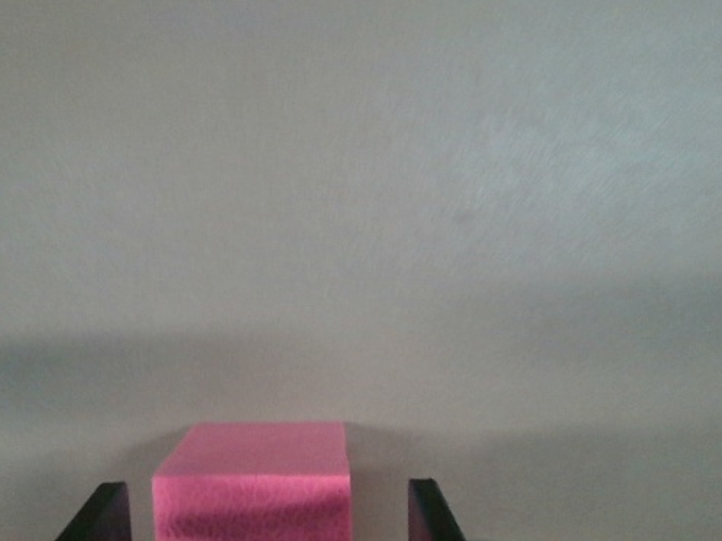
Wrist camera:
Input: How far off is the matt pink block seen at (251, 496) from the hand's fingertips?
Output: 0.7 cm from the fingertips.
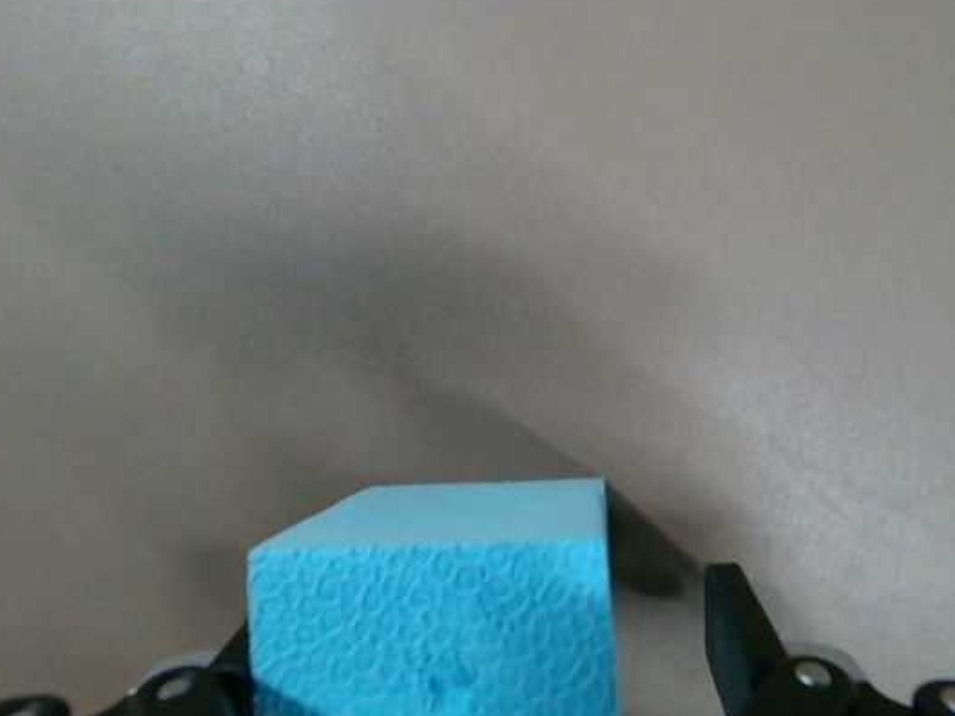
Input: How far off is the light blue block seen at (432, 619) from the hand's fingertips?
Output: 6.1 cm from the fingertips.
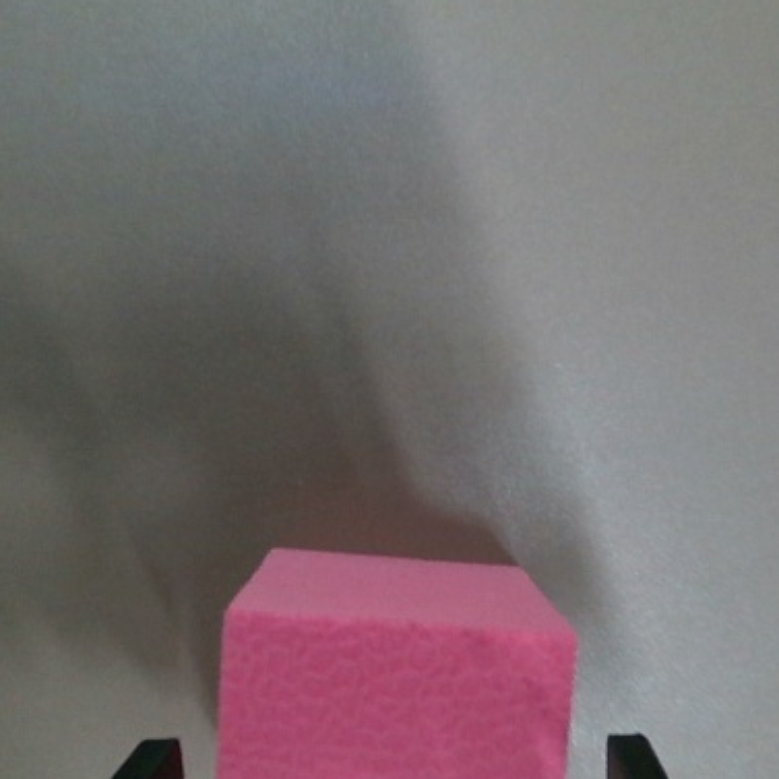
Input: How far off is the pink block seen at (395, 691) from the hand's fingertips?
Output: 4.2 cm from the fingertips.
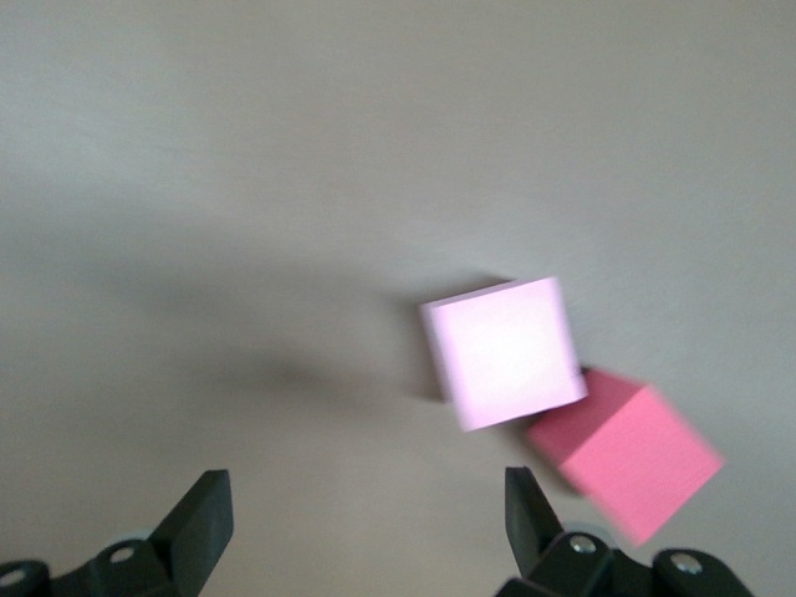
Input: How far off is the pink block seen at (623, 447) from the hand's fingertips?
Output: 14.4 cm from the fingertips.
